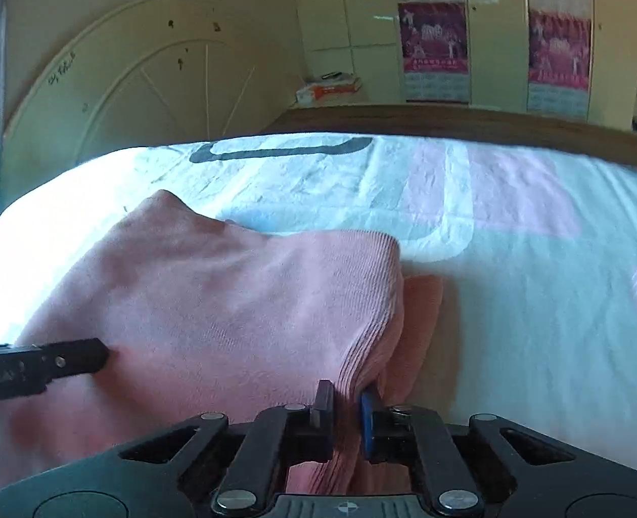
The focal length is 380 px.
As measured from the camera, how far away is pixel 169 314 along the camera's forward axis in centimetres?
20.0

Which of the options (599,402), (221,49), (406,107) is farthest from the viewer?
(406,107)

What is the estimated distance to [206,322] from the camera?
0.197 m

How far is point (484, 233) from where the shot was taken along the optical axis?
0.268 meters

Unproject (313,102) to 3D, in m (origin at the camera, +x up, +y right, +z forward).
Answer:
(0.886, -0.042, 2.011)

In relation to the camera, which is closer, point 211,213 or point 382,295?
point 382,295

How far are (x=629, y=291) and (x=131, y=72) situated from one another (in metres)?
1.284

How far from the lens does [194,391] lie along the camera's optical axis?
150 mm

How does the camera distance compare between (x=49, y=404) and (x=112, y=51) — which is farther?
(x=112, y=51)

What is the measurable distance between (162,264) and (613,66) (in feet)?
8.331

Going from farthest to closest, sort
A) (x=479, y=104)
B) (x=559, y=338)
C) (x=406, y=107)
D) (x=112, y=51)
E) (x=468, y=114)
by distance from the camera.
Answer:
(x=479, y=104), (x=406, y=107), (x=468, y=114), (x=112, y=51), (x=559, y=338)

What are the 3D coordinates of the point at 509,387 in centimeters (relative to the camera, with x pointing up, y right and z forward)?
(-6.3, 9.6, 16.5)

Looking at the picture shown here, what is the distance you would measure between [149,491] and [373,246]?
0.563 ft

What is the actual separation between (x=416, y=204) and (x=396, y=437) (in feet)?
0.839

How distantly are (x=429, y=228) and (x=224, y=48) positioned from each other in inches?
59.15

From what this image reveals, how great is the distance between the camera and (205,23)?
1.253m

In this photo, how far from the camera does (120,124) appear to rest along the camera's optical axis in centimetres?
98.4

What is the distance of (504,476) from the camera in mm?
57

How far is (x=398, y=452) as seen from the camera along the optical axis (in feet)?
0.275

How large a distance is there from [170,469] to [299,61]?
7.853 ft

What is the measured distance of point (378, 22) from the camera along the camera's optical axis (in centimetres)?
192.4

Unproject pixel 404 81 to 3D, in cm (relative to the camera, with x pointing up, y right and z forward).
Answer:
(110.7, 50.5, 210.6)

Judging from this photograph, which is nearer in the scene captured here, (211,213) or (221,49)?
(211,213)
